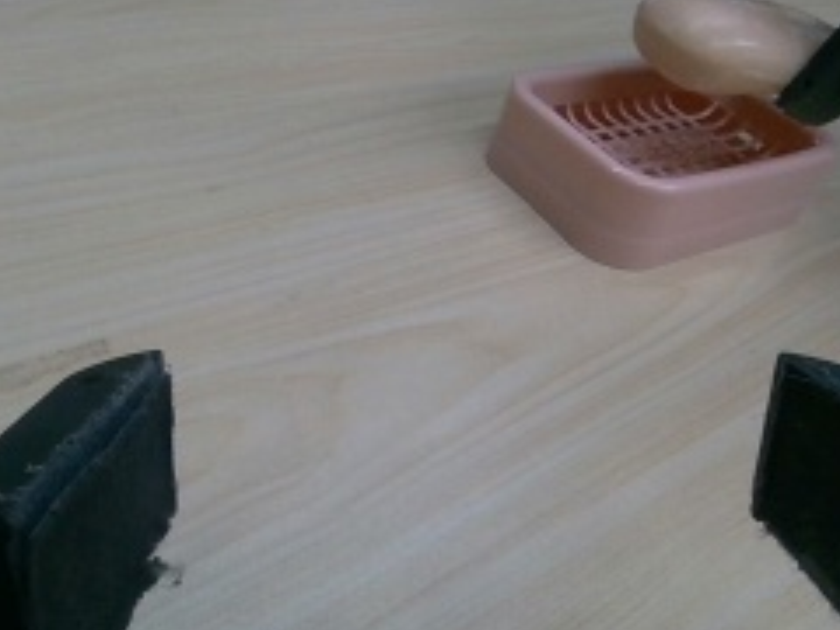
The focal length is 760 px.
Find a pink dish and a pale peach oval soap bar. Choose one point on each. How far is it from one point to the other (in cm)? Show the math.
Pink dish: pixel (670, 208), depth ~ 25.7 cm
Pale peach oval soap bar: pixel (726, 40), depth ~ 24.8 cm
Offset across the image ~ 5.6 cm
Depth offset = 25.7 - 24.8 = 0.9 cm
Straight-line distance = sqrt(offset across the image**2 + depth offset**2) = sqrt(5.6**2 + 0.9**2) = 5.7 cm
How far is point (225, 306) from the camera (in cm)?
22.3
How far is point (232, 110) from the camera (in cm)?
30.0
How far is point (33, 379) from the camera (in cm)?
19.3
